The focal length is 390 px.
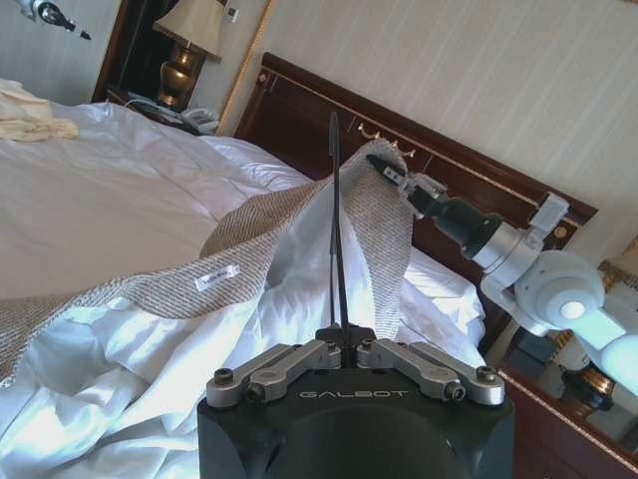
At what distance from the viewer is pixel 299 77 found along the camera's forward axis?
7.387ft

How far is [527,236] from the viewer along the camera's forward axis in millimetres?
466

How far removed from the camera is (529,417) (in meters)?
1.264

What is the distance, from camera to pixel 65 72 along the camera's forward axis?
10.399 feet

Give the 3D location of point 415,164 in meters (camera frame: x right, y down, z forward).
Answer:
(0.466, -0.399, 1.938)

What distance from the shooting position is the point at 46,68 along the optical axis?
3.059 meters

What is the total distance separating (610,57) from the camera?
5.226 ft

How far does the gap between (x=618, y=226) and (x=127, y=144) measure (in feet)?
6.417

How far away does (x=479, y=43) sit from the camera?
1.830 metres

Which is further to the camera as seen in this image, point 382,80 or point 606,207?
point 382,80

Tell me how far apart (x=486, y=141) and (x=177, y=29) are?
1869 millimetres

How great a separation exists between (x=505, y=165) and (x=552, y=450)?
115.7cm

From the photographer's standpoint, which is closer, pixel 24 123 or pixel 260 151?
pixel 24 123

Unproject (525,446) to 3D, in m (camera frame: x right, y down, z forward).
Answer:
(0.671, 0.659, 1.275)

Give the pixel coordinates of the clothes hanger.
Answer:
[336, 230]

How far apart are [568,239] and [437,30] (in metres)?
1.173

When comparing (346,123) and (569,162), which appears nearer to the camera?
(569,162)

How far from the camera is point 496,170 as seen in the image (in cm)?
174.3
